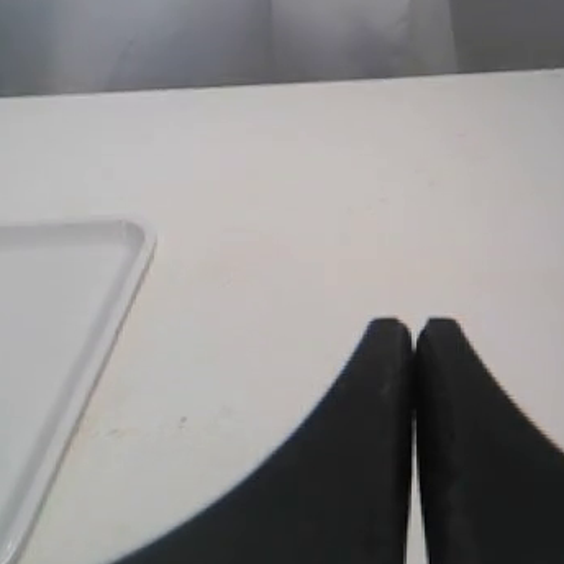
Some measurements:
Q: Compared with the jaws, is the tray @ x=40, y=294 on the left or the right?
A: The tray @ x=40, y=294? left.
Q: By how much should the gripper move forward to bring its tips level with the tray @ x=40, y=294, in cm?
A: It's 30.5 cm.
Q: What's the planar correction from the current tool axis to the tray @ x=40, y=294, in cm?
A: Shift 19.9 cm left and 13.4 cm down.
